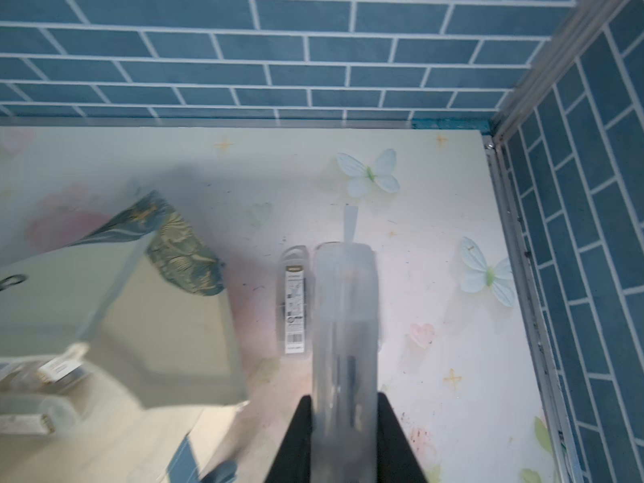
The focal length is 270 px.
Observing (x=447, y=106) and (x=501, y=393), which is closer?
(x=501, y=393)

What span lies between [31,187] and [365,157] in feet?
1.83

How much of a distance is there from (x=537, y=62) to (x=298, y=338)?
515 mm

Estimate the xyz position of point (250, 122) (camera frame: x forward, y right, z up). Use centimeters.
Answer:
(51.7, -13.2, 20.5)

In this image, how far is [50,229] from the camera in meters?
0.45

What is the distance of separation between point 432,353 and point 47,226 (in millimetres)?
613

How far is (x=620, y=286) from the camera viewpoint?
331mm

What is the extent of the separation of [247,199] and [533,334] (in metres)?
0.49

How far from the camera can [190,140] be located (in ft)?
1.64

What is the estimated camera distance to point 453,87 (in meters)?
0.44

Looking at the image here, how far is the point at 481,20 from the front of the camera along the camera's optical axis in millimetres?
356

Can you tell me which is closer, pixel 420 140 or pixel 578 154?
pixel 578 154

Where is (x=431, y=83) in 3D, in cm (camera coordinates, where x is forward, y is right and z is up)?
(44.0, 18.0, 24.0)

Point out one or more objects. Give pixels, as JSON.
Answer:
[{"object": "bag", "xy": [114, 318]}]

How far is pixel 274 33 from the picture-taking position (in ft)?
1.29

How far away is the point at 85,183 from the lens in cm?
47.3

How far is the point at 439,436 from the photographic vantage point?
340mm
